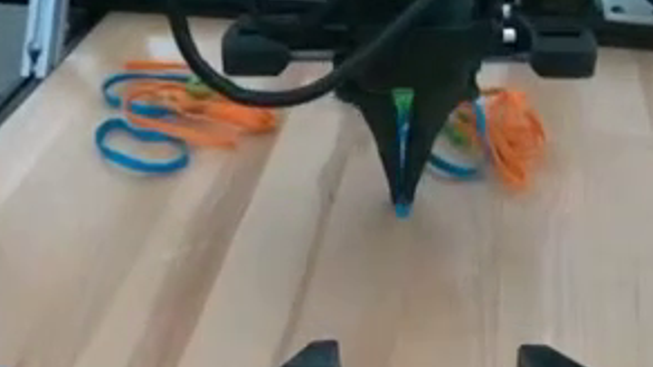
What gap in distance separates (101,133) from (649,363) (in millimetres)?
346

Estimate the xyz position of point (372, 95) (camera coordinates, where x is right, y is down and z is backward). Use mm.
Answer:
(23, -42, -354)

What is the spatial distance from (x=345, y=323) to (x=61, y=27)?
1.132 feet

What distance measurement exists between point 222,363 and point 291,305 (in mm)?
45

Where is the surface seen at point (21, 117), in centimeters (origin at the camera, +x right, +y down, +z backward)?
(-20.1, -4.2, -49.3)

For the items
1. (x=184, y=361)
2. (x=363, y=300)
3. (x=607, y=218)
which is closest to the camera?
(x=184, y=361)

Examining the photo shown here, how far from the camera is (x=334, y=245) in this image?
1.253 feet

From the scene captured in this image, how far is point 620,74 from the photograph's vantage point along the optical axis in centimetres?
51.2

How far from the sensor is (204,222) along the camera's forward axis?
39.9 centimetres

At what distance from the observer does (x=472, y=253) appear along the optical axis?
37.1cm

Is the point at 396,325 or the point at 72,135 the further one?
the point at 72,135

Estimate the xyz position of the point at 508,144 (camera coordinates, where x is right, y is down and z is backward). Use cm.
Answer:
(11.1, -2.3, -43.7)

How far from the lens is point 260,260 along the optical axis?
375 mm

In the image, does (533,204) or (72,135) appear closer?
(533,204)

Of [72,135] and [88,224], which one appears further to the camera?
[72,135]

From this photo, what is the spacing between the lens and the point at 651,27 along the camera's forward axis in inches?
20.84

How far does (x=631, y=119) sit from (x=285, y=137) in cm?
22.6

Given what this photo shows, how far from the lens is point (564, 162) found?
432 millimetres

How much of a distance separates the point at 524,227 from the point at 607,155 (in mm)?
91

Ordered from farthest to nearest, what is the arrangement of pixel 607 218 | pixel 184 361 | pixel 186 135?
pixel 186 135 → pixel 607 218 → pixel 184 361

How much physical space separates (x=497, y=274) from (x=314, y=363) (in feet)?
0.91

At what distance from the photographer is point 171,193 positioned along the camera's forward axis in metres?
0.42

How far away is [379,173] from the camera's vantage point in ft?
1.41
